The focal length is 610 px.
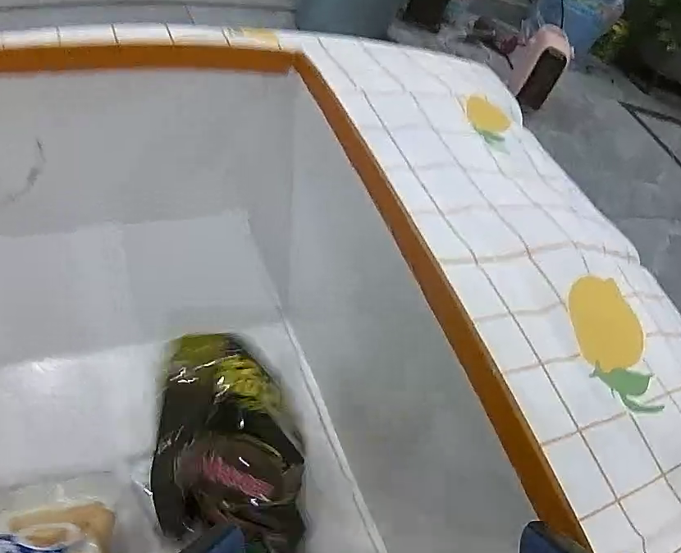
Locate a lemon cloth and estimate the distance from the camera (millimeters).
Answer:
(585, 299), 409 millimeters

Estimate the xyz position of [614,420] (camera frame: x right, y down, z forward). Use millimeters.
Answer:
(168, 84, 341)

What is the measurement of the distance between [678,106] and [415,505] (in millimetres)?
2828

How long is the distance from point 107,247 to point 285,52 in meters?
0.132

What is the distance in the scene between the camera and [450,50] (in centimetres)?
173.4

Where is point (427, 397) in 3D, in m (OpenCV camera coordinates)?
(0.031, 0.043, 0.216)

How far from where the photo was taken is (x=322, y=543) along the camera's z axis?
233mm

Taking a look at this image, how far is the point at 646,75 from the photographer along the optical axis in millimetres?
2306

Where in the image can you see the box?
(372, 152)

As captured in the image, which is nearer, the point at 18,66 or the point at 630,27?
the point at 18,66

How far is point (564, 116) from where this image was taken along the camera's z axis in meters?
1.710

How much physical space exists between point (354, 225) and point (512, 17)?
2.204 meters

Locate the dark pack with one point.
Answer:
(228,451)

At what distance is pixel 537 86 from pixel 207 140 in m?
1.428

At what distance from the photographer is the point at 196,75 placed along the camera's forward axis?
0.268 meters

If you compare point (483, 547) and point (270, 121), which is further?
point (270, 121)

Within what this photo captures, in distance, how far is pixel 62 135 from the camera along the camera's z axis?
0.260 metres

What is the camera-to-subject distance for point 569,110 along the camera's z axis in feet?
5.786

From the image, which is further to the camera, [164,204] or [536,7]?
[536,7]

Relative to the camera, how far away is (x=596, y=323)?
0.396 m
